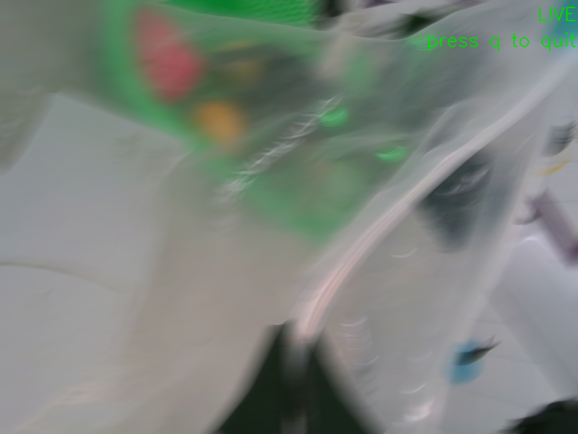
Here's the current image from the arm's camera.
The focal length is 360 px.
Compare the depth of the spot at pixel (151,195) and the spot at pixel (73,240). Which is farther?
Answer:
That's the spot at pixel (151,195).
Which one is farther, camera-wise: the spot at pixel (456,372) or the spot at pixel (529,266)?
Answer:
Probably the spot at pixel (456,372).
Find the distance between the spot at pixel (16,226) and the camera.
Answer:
Roughly 24.3 cm from the viewpoint.
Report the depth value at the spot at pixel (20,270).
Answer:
Close to 24.5 cm.
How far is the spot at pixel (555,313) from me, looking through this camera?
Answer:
It's roughly 24.6 cm from the lens.
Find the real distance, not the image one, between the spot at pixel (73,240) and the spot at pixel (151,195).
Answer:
9.5 cm
